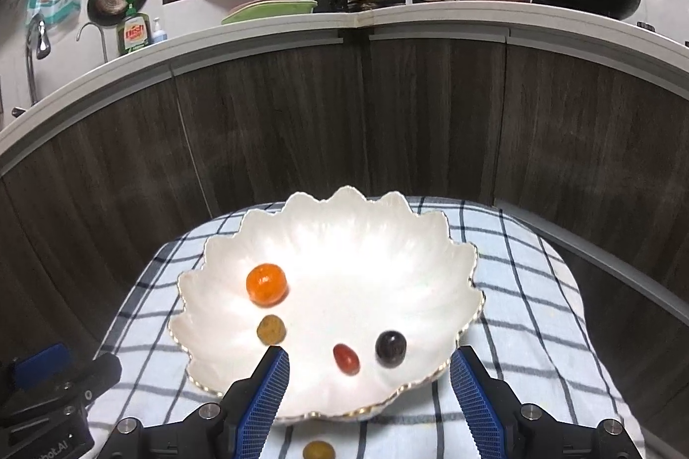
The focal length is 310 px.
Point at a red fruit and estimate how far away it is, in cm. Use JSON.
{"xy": [346, 358], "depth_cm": 24.6}
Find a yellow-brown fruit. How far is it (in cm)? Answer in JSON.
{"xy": [271, 328], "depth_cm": 26.7}
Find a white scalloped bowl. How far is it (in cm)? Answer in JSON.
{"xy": [366, 243], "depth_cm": 36.1}
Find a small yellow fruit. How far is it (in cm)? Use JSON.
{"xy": [318, 453], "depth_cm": 18.5}
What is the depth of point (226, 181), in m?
0.577
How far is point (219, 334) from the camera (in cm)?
26.6
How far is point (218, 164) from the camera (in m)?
0.546
